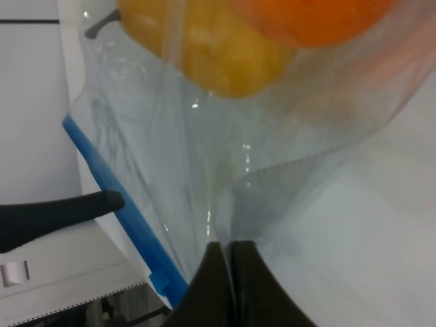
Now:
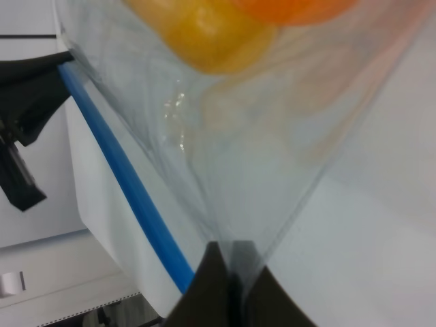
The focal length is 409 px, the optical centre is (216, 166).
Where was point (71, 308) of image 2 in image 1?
[75, 297]
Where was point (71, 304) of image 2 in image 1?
[75, 294]
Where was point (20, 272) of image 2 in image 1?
[24, 261]
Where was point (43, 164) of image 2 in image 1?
[47, 153]
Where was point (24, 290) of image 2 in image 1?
[28, 279]
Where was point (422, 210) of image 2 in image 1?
out of view
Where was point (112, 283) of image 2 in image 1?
[117, 273]
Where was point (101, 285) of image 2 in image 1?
[106, 275]
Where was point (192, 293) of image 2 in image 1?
on the gripper
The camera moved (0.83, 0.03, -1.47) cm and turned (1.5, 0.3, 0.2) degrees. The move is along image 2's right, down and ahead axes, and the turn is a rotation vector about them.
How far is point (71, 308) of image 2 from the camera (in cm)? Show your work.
Match in image 1: (75, 297)
Lens distortion: small
Without the rotation = (75, 297) rotated by (-1.5, -0.3, -0.2) degrees = (72, 310)
Disparity in y = 310 - 308 = 2 px, too small to triangulate
Estimated depth: about 118.2 cm
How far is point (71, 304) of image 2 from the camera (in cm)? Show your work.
Match in image 1: (75, 294)
Lens distortion: small
Without the rotation = (75, 294) rotated by (-1.5, -0.3, -0.2) degrees = (72, 307)
Disparity in y = 307 - 304 = 3 px, too small to triangulate
Estimated depth: about 117.9 cm
